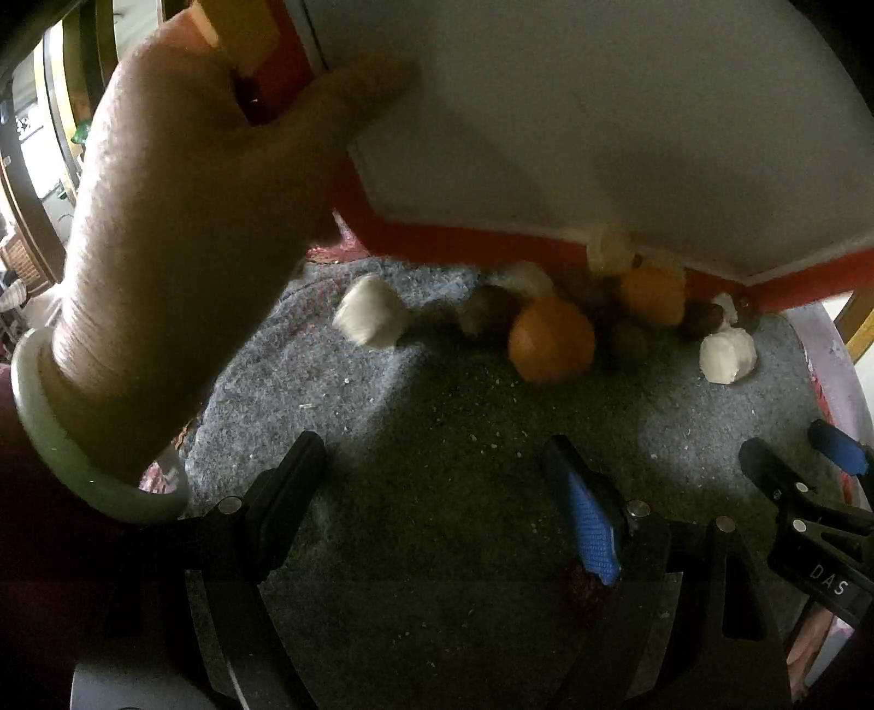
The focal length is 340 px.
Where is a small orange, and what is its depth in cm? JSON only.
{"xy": [550, 343], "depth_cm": 11.0}
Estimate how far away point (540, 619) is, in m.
0.077
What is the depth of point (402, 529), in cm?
9.7
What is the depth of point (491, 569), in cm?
8.9
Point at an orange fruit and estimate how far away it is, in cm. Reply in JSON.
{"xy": [650, 291], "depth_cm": 11.7}
